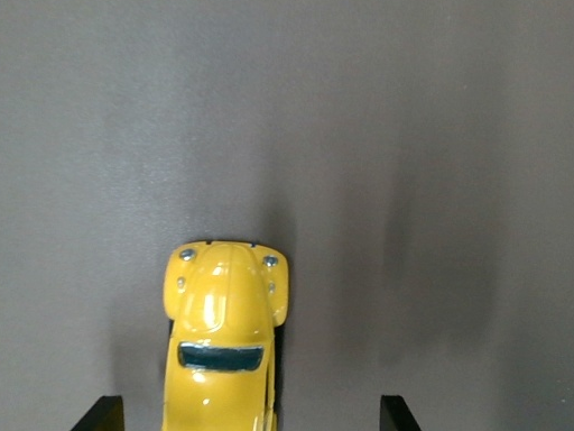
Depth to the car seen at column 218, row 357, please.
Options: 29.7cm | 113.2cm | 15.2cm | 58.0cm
15.2cm
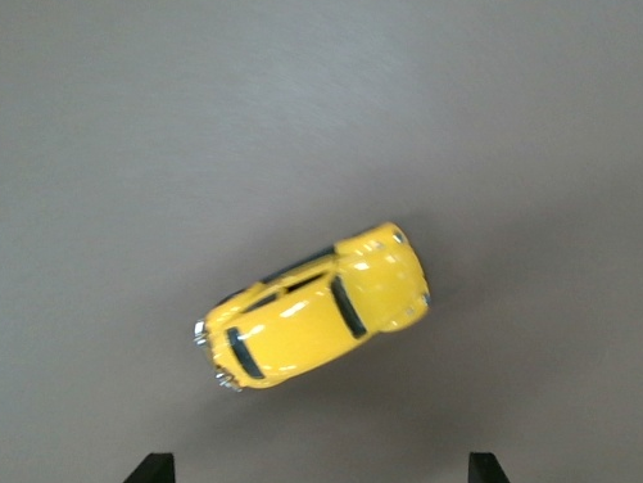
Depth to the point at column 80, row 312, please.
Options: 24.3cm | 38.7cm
24.3cm
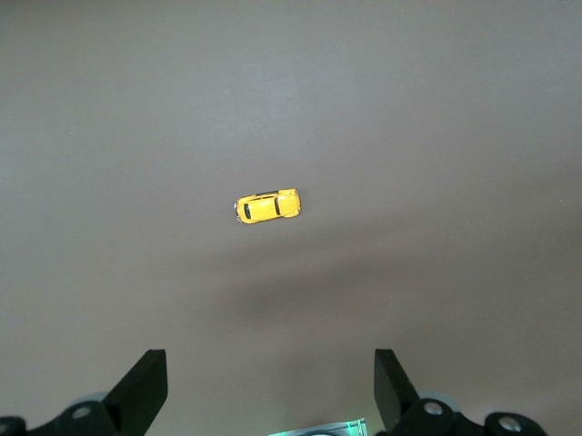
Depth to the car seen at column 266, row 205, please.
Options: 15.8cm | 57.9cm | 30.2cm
57.9cm
